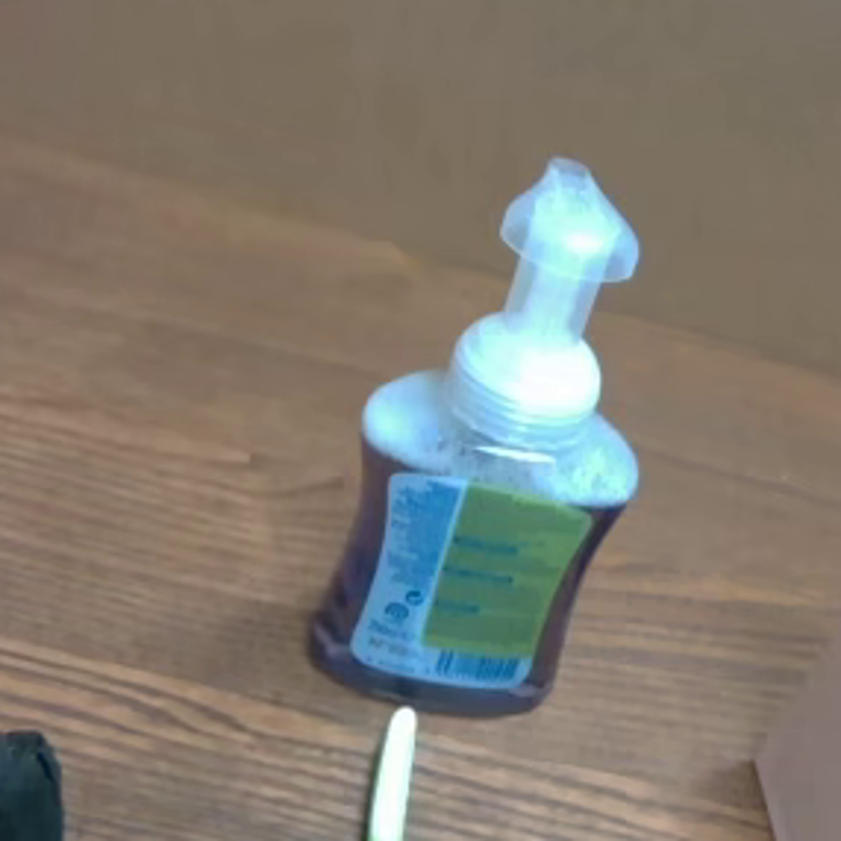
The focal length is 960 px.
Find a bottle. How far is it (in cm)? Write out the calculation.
Position in the image: (495, 457)
Edge pixels: (376, 389), (631, 495)
Span in pixels = √((631 - 376)² + (495 - 389)²) = 276 px
Actual span ≈ 7.8 cm
Distance from the camera = focal length · actual span / span in pixels = 960 · 7.8 / 276 = 27.1 cm
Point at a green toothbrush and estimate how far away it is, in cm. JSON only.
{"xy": [398, 748], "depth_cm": 28.3}
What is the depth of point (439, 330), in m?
0.53
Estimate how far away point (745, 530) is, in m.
0.45
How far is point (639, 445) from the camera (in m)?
0.49
